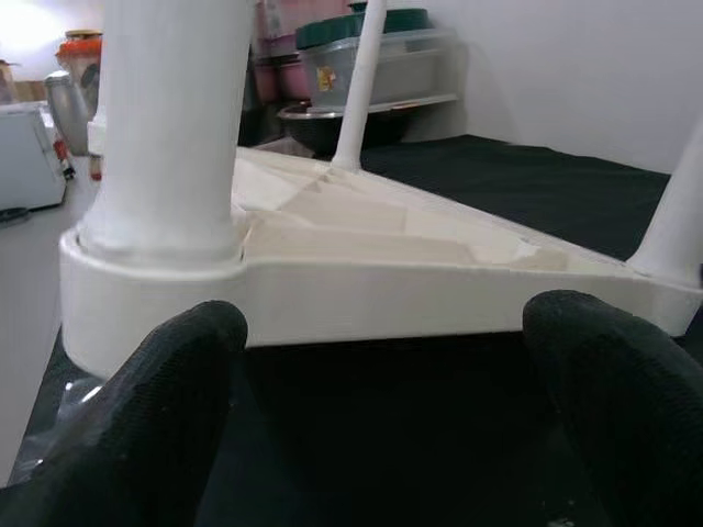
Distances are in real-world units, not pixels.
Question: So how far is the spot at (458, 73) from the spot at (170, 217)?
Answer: ~100.5 cm

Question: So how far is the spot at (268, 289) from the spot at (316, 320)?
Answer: ~2.3 cm

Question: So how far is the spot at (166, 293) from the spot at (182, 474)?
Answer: ~7.5 cm

